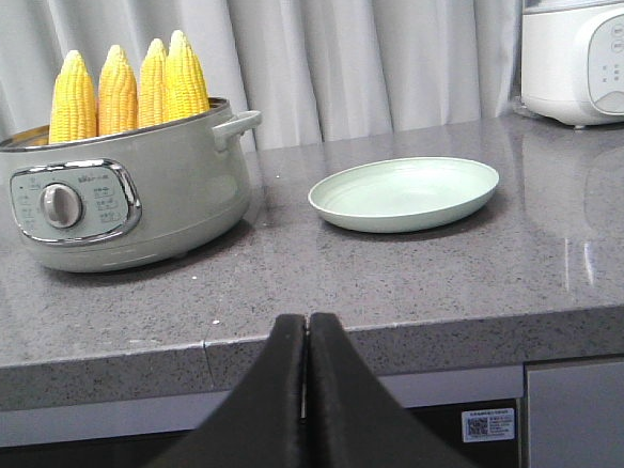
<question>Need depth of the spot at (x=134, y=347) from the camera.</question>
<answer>About 390 mm.</answer>
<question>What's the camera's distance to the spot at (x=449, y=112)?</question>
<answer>About 939 mm.</answer>
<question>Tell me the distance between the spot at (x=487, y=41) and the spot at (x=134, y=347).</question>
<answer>About 776 mm.</answer>
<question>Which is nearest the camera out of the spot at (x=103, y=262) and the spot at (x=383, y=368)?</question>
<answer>The spot at (x=383, y=368).</answer>
